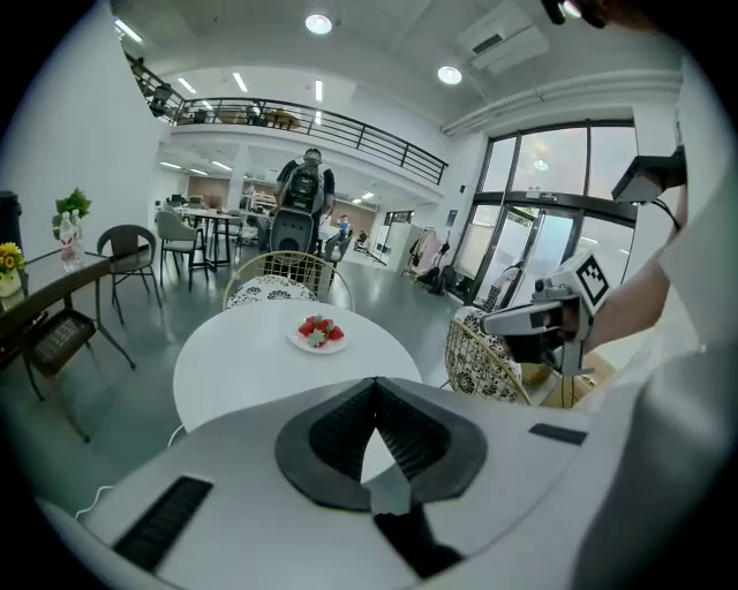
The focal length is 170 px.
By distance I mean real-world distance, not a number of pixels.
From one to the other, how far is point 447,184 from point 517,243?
2770 mm

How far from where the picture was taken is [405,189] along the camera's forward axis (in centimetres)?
434.3

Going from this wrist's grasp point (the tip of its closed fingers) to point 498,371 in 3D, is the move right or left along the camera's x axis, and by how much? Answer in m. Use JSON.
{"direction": "right", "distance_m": 0.351}

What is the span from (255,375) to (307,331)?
0.475 feet

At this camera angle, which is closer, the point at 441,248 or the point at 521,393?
the point at 521,393

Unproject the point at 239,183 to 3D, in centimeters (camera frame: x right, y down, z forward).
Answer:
(-308.9, -258.4, 309.5)

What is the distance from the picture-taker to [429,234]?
4.201 m

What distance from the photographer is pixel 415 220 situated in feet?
18.720

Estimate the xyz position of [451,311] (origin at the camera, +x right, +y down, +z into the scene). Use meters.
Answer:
(1.522, 0.339, 3.144)

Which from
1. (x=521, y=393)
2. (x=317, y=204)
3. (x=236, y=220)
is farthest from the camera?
(x=236, y=220)

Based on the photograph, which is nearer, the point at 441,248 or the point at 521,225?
the point at 521,225

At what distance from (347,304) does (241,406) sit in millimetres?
2014

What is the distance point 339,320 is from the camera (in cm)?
49.2

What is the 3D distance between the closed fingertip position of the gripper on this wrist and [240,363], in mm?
283

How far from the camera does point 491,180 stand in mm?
3341

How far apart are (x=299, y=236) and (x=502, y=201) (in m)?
4.138

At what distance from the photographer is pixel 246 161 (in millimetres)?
2946

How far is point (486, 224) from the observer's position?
138.40 inches

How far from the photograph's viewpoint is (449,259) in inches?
165.14

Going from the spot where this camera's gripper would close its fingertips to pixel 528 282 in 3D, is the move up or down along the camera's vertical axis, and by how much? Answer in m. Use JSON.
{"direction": "up", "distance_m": 0.254}

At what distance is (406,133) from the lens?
3.743 m

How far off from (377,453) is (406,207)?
672.3cm

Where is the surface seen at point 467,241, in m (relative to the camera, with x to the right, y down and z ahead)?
(2.433, -1.335, 4.000)

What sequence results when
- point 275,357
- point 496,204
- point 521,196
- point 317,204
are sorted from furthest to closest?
point 496,204, point 521,196, point 317,204, point 275,357

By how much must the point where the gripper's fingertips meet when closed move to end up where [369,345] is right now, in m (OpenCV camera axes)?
(-0.013, 0.076, 0.318)

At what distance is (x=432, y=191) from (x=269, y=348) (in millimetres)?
5499

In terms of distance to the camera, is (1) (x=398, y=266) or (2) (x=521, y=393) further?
(1) (x=398, y=266)
